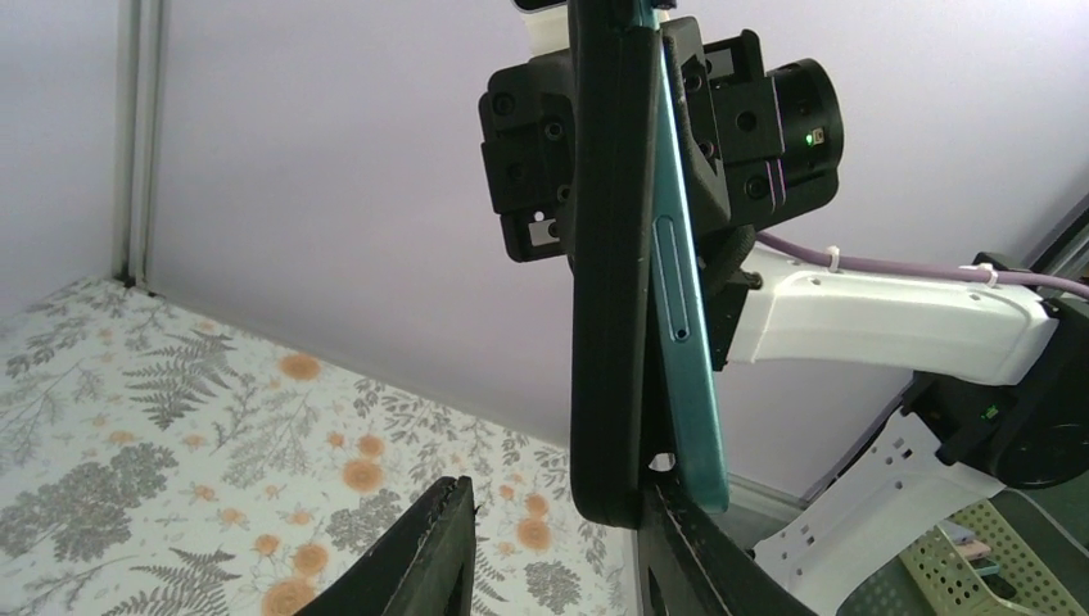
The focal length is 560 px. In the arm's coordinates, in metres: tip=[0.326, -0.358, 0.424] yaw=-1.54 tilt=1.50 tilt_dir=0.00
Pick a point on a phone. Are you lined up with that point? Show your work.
Phone: pixel (674, 270)
Spot straight below the gripper: (557, 507)
Offset right in the picture: about 0.002 m
Offset up in the picture: about 0.012 m
Picture right, in the arm's axes = (cos(yaw), sin(yaw)) = (cos(-1.54), sin(-1.54)) = (0.031, -1.000)
Picture up, in the arm's axes = (-sin(yaw), cos(yaw)) = (1.000, 0.031)
Move = offset right * picture right + offset up * picture up = 0.002 * (0.031, -1.000) + 0.012 * (1.000, 0.031) = (0.012, -0.002) m
Goal = tip + move = (0.326, -0.358) + (0.012, -0.002) = (0.338, -0.360) m
Length of the move = sqrt(0.012^2 + (-0.002)^2) = 0.012 m
Lined up (within 0.02 m)? 0.012 < 0.02, so yes
